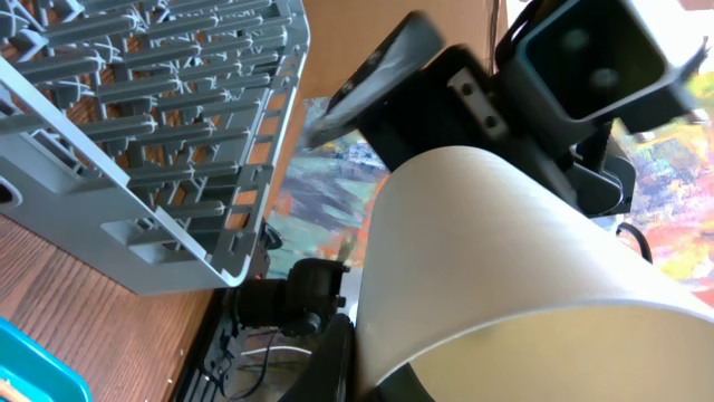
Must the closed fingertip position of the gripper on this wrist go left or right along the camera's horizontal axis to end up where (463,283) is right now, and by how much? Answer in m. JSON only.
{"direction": "right", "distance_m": 0.021}

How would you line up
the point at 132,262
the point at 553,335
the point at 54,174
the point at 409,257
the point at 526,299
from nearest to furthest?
the point at 526,299 → the point at 409,257 → the point at 553,335 → the point at 54,174 → the point at 132,262

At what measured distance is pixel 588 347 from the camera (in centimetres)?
11.0

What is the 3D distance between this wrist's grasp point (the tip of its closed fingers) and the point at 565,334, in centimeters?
7.0

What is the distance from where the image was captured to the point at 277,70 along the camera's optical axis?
0.559 m

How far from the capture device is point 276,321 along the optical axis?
41.9cm

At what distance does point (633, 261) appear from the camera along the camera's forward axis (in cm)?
7.1

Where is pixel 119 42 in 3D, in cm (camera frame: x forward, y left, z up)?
(34.3, 22.8, 15.2)

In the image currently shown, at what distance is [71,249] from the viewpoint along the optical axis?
0.925 ft

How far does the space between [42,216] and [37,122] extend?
0.093 metres

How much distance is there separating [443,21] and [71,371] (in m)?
0.798

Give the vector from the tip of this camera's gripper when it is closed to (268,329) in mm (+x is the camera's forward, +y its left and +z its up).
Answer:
(376, 116, -133)

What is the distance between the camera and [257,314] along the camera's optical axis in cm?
43.0

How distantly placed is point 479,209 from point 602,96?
0.089 meters

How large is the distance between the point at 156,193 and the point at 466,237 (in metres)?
0.381

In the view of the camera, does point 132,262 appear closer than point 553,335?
No

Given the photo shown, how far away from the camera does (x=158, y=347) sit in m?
0.372

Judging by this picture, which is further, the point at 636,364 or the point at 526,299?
the point at 636,364

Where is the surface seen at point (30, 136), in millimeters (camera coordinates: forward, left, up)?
(206, 188, 38)

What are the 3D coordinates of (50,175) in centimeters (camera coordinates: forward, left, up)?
(22.3, 19.1, 1.6)

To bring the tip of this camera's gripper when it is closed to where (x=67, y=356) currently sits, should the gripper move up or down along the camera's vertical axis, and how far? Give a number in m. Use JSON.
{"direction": "down", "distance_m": 0.088}

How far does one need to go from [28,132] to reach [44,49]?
0.111 meters

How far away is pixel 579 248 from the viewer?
72 millimetres

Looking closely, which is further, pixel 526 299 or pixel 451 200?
pixel 451 200

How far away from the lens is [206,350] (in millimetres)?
418

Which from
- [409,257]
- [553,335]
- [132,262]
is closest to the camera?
[409,257]

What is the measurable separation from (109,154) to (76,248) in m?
0.093
